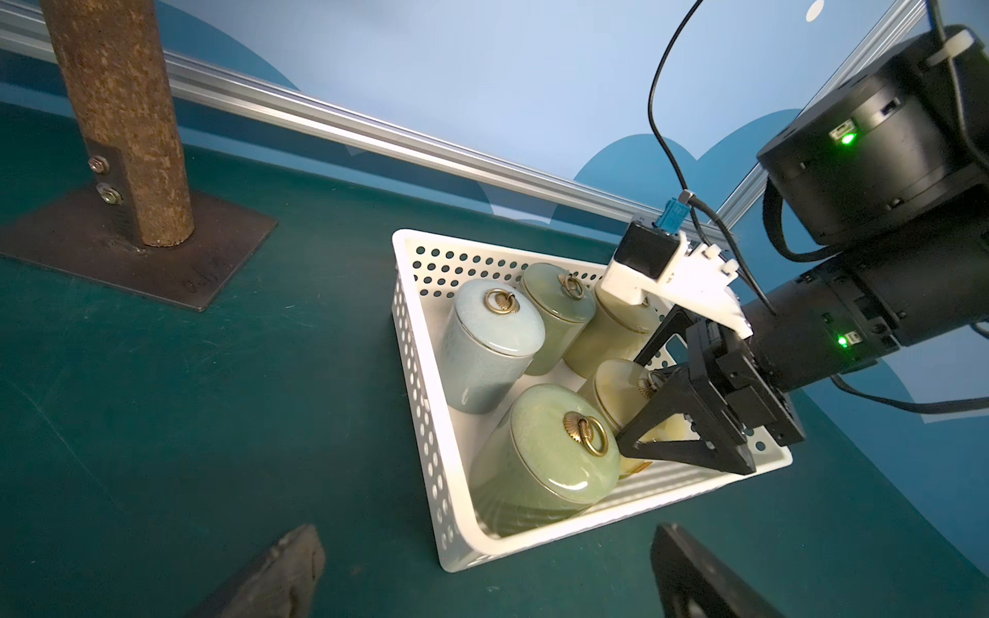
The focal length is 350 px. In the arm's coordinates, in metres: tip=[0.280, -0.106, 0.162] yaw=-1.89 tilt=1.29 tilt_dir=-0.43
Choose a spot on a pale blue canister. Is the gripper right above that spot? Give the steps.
Pale blue canister: pixel (492, 343)
Where the gripper would land: below the image
Offset right in the image ≈ 0.030 m
Offset up in the image ≈ 0.141 m
Image right, in the arm's axes = (cos(yaw), sin(yaw)) = (cos(-1.89), sin(-1.89)) = (-0.314, -0.949)
Image up, in the arm's axes = (-sin(yaw), cos(yaw)) = (0.949, -0.314)
Move = offset right × image right + offset up × image up = 0.030 × (-0.314, -0.949) + 0.141 × (0.949, -0.314) = (0.124, -0.073) m
Goal = tip + move = (0.280, -0.106) + (0.124, -0.073) = (0.404, -0.179) m
Length of the move = √(0.124² + (-0.073)²) = 0.144 m
Lined up (within 0.02 m)? 0.144 ≥ 0.02, so no
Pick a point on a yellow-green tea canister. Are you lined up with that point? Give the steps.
Yellow-green tea canister: pixel (615, 385)
Where the gripper would land: below the image
Offset right in the image ≈ 0.126 m
Offset up in the image ≈ 0.127 m
Image right, in the arm's axes = (cos(yaw), sin(yaw)) = (cos(-1.89), sin(-1.89)) = (-0.314, -0.949)
Image up, in the arm's axes = (-sin(yaw), cos(yaw)) = (0.949, -0.314)
Move = offset right × image right + offset up × image up = 0.126 × (-0.314, -0.949) + 0.127 × (0.949, -0.314) = (0.081, -0.159) m
Goal = tip + move = (0.280, -0.106) + (0.081, -0.159) = (0.361, -0.265) m
Length of the move = √(0.081² + (-0.159)²) = 0.178 m
Lined up (within 0.02 m)? 0.178 ≥ 0.02, so no
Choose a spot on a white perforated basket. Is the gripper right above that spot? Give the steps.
White perforated basket: pixel (422, 375)
Where the gripper would land: below the image
Offset right in the image ≈ -0.015 m
Offset up in the image ≈ 0.102 m
Image right, in the arm's axes = (cos(yaw), sin(yaw)) = (cos(-1.89), sin(-1.89)) = (-0.314, -0.949)
Image up, in the arm's axes = (-sin(yaw), cos(yaw)) = (0.949, -0.314)
Move = offset right × image right + offset up × image up = -0.015 × (-0.314, -0.949) + 0.102 × (0.949, -0.314) = (0.102, -0.018) m
Goal = tip + move = (0.280, -0.106) + (0.102, -0.018) = (0.382, -0.124) m
Length of the move = √(0.102² + (-0.018)²) = 0.104 m
Lined up (within 0.02 m)? 0.104 ≥ 0.02, so no
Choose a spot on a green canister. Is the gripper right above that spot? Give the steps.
Green canister: pixel (556, 461)
Where the gripper would land: below the image
Offset right in the image ≈ 0.067 m
Offset up in the image ≈ 0.062 m
Image right, in the arm's axes = (cos(yaw), sin(yaw)) = (cos(-1.89), sin(-1.89)) = (-0.314, -0.949)
Image up, in the arm's axes = (-sin(yaw), cos(yaw)) = (0.949, -0.314)
Move = offset right × image right + offset up × image up = 0.067 × (-0.314, -0.949) + 0.062 × (0.949, -0.314) = (0.038, -0.083) m
Goal = tip + move = (0.280, -0.106) + (0.038, -0.083) = (0.318, -0.189) m
Length of the move = √(0.038² + (-0.083)²) = 0.091 m
Lined up (within 0.02 m)? 0.091 ≥ 0.02, so no
